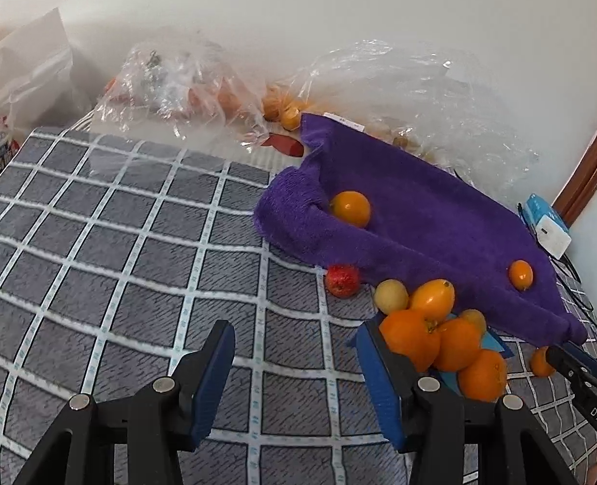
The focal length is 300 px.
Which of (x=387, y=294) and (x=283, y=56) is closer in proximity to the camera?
(x=387, y=294)

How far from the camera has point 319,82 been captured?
1.213 ft

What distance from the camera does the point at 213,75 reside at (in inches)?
11.10

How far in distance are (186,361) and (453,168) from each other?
426 mm

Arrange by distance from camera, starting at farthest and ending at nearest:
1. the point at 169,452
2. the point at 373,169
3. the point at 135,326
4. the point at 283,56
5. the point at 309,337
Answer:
the point at 283,56, the point at 373,169, the point at 309,337, the point at 135,326, the point at 169,452

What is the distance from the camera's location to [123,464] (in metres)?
0.086

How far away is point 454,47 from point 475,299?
41.7 centimetres

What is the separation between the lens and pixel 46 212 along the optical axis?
0.158m

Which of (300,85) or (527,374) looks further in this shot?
(300,85)

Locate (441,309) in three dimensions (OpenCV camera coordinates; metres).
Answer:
(0.096, 0.044, 0.180)

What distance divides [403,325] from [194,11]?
0.492m

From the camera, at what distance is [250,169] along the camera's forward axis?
262 mm

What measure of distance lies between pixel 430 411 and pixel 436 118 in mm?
461

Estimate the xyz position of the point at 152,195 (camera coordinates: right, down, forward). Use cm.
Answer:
(-11.2, -3.6, 20.7)

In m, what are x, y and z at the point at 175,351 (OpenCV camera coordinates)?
(-0.063, 0.056, 0.136)

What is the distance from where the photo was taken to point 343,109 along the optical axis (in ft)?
1.251

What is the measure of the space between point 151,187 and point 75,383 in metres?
0.156

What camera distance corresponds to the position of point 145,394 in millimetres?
66

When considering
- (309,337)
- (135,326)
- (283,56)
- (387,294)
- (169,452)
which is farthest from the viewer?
(283,56)

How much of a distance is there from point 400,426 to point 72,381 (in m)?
0.142

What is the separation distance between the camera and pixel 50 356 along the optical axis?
0.103 meters

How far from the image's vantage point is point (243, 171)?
0.841ft

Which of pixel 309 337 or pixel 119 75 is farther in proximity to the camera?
pixel 119 75
